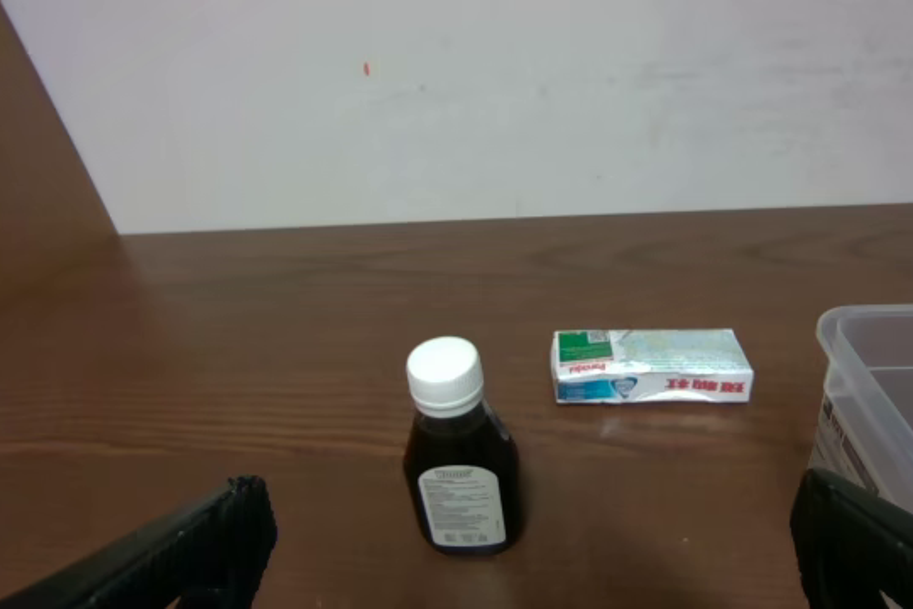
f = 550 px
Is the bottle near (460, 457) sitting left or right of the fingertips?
Left
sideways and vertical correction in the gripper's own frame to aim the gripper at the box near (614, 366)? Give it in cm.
5.8 centimetres right / 10.9 centimetres down
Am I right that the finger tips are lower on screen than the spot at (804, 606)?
No
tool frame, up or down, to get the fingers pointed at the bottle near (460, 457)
Down
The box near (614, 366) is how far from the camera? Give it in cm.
33.6 centimetres
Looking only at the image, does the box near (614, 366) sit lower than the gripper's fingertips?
No
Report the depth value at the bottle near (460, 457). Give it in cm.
23.3 centimetres
